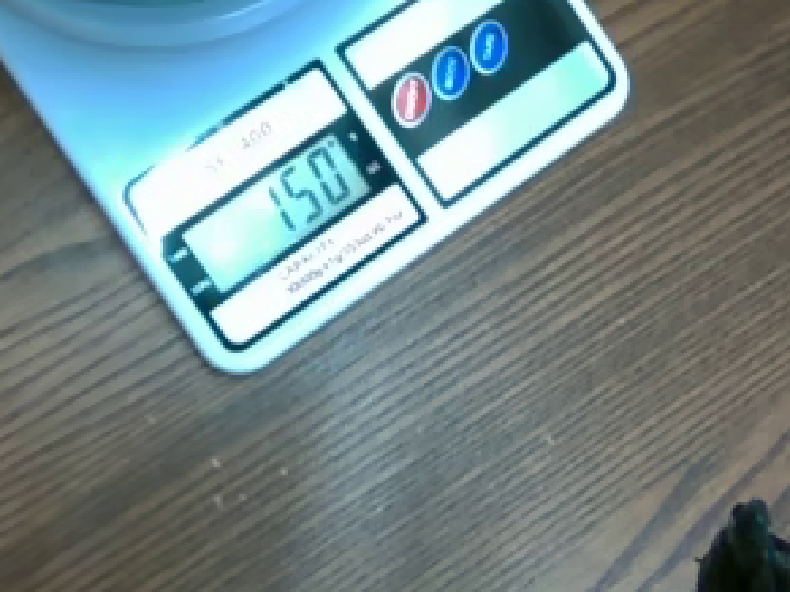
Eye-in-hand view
The display is roughly 2.0 centimeters across.
The longest side of the display is approximately 5.1 centimeters.
Along the camera's viewing axis, the scale is 24.9 centimeters out.
